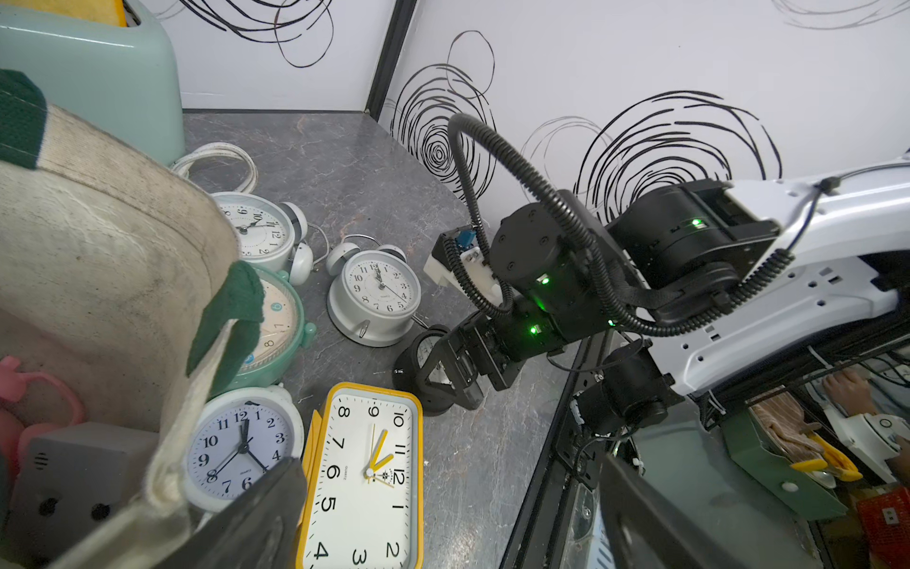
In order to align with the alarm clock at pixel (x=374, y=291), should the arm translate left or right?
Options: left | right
left
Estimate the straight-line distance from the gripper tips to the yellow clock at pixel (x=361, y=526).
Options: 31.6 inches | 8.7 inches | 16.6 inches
8.7 inches
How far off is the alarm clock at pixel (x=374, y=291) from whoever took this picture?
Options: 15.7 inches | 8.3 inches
15.7 inches
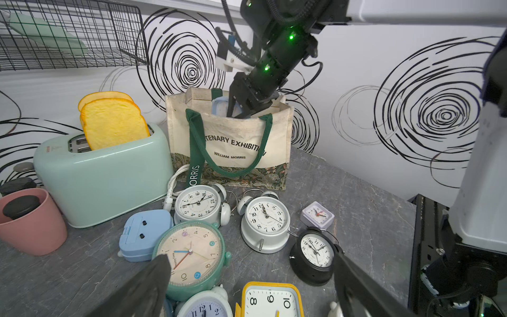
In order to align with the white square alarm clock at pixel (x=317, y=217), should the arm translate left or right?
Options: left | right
right
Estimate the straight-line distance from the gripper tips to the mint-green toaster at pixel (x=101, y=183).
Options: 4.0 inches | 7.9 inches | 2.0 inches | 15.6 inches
15.6 inches
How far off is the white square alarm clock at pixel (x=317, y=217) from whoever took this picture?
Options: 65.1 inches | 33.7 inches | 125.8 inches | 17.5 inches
17.5 inches
